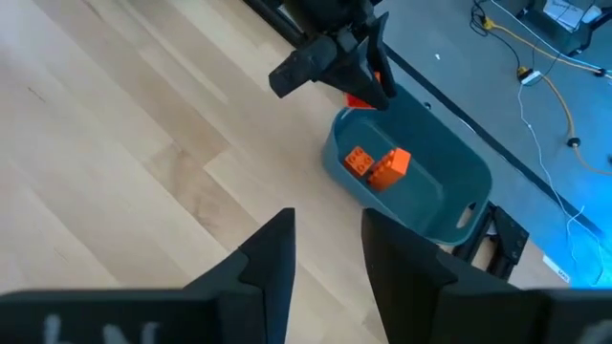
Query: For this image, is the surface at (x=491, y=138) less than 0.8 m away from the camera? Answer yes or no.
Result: No.
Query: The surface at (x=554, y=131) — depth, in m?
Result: 2.010 m.
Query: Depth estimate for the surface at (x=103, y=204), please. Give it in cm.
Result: 33.1 cm.
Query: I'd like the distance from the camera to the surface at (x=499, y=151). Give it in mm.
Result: 1801 mm.
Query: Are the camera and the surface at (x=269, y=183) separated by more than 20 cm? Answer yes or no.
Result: Yes.
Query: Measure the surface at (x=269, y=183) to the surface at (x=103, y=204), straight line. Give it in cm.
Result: 18.4 cm.
